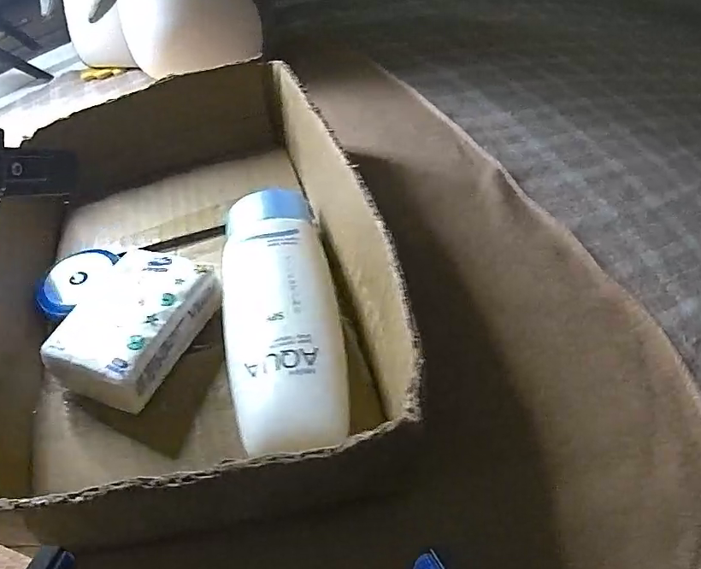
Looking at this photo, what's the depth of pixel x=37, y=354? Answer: ~0.231m
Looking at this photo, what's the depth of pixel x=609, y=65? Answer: ~0.475m
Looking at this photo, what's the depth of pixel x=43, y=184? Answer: ~0.169m
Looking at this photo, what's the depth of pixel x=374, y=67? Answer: ~0.436m
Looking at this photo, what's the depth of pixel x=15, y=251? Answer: ~0.241m
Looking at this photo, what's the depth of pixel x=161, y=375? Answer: ~0.210m
